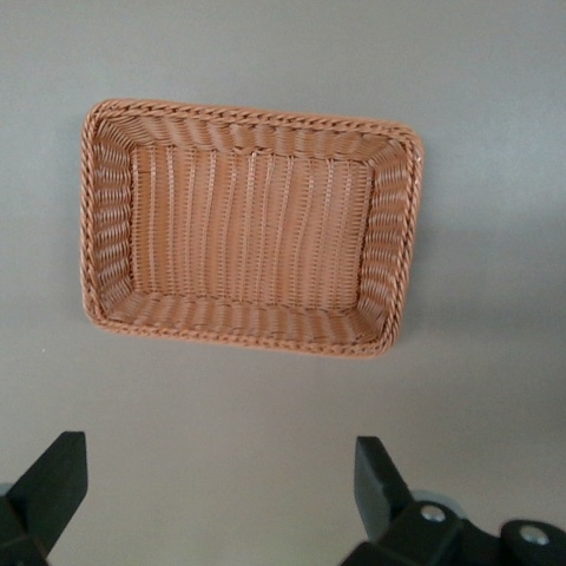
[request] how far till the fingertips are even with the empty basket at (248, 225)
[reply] Roughly 36.8 centimetres.
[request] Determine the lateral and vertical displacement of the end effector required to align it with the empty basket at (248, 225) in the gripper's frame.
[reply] Right 0.7 centimetres, up 10.1 centimetres.
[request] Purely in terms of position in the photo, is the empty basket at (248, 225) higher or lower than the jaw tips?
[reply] Higher.
